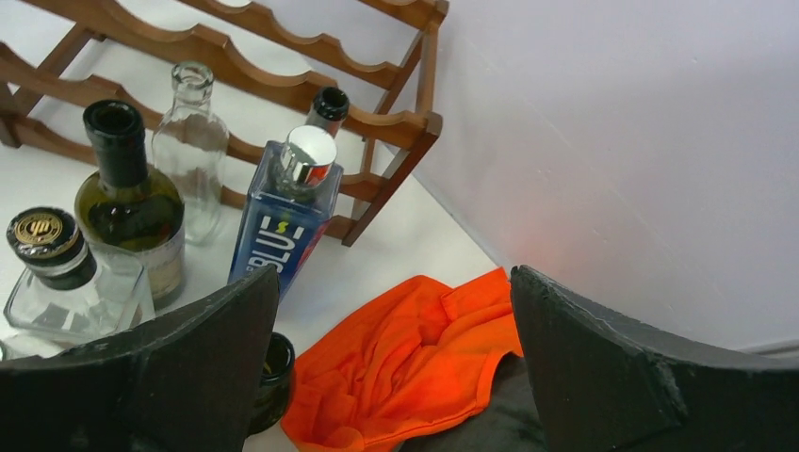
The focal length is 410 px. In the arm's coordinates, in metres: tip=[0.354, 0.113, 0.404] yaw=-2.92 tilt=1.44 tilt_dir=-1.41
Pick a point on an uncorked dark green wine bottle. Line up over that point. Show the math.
Uncorked dark green wine bottle: pixel (128, 202)
Where the gripper would land: (246, 405)
Offset right in the picture ~ -0.129 m
Offset up in the picture ~ 0.104 m
Picture right, in the arm's axes = (cos(yaw), sin(yaw)) = (cos(-2.92), sin(-2.92)) = (-0.976, -0.220)
Picture up, in the arm's axes = (-sin(yaw), cos(yaw)) = (0.220, -0.976)
Move = offset right * picture right + offset up * picture up = -0.129 * (-0.976, -0.220) + 0.104 * (0.220, -0.976) = (0.149, -0.073) m
New position = tip + move = (0.354, 0.113) + (0.149, -0.073) = (0.503, 0.040) m
Length of the move = sqrt(0.149**2 + (-0.073)**2) = 0.166 m
Lined up before moving (within 0.02 m)? 0.166 >= 0.02, so no
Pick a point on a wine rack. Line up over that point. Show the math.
Wine rack: pixel (406, 129)
Where the gripper would land: (246, 405)
Offset right in the picture ~ 0.076 m
Offset up in the picture ~ 0.222 m
Picture right, in the arm's axes = (cos(yaw), sin(yaw)) = (cos(-2.92), sin(-2.92)) = (-0.976, -0.220)
Picture up, in the arm's axes = (-sin(yaw), cos(yaw)) = (0.220, -0.976)
Move = offset right * picture right + offset up * picture up = 0.076 * (-0.976, -0.220) + 0.222 * (0.220, -0.976) = (-0.025, -0.233) m
New position = tip + move = (0.354, 0.113) + (-0.025, -0.233) = (0.329, -0.120) m
Length of the move = sqrt((-0.025)**2 + (-0.233)**2) = 0.234 m
Lined up before moving (within 0.02 m)? 0.234 >= 0.02, so no
